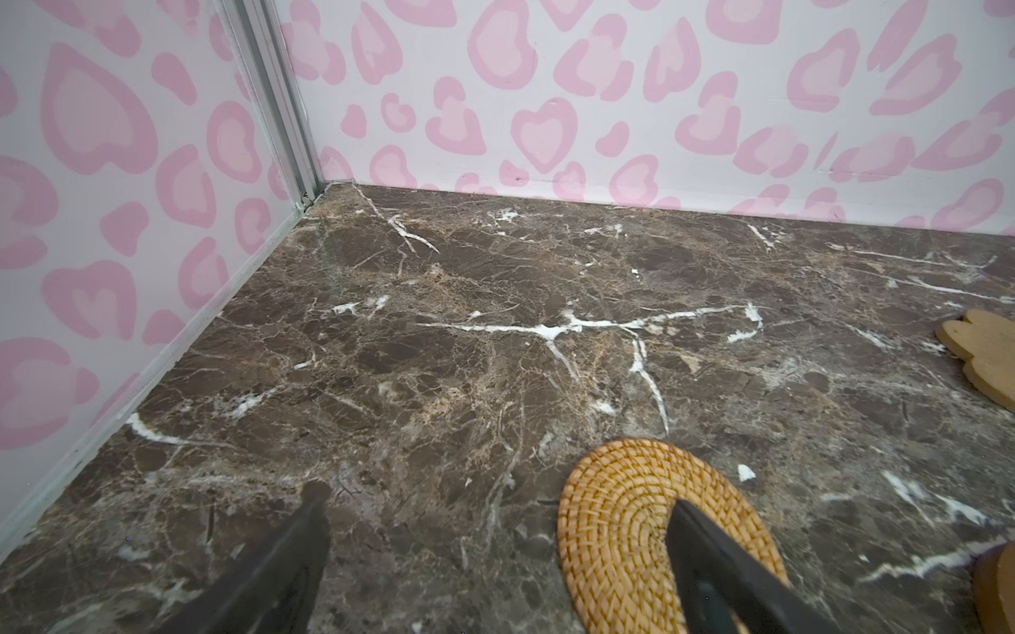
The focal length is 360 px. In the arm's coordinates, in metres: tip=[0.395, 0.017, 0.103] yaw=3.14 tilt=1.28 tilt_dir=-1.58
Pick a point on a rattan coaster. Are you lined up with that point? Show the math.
Rattan coaster: pixel (620, 510)
Where the gripper would land if lowered vertically: (484, 603)
Offset right in the picture ≈ 0.070 m
Offset up in the picture ≈ 0.035 m
Picture right, in the arm's axes = (cos(yaw), sin(yaw)) = (cos(3.14), sin(3.14)) = (-1.000, 0.002)
Picture up, in the arm's axes = (-sin(yaw), cos(yaw)) = (-0.002, -1.000)
Move = offset right × picture right + offset up × picture up = 0.070 × (-1.000, 0.002) + 0.035 × (-0.002, -1.000) = (-0.070, -0.035) m
Goal = tip + move = (0.395, 0.017) + (-0.070, -0.035) = (0.325, -0.018) m
Distance to move = √((-0.070)² + (-0.035)²) = 0.078 m
Lined up (within 0.02 m)? 0.078 ≥ 0.02, so no
